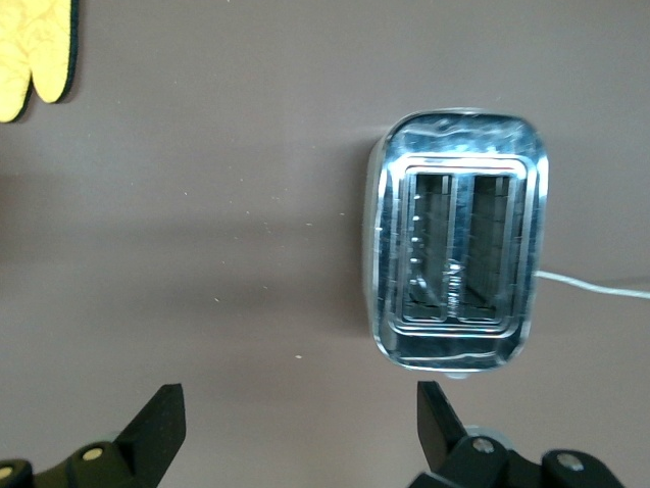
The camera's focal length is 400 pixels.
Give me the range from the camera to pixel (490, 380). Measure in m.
Measured from the camera, pixel (490, 380) is 0.573 metres away.

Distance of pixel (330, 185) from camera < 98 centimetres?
Yes

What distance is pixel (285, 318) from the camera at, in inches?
The distance between the lens and pixel (285, 318) is 22.4 inches.

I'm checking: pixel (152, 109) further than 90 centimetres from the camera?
No

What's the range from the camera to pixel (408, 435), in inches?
The z-distance from the camera to pixel (408, 435) is 23.3 inches.

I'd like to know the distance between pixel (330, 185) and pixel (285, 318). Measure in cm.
Going straight from pixel (330, 185) to pixel (285, 318) covers 19.9 centimetres.

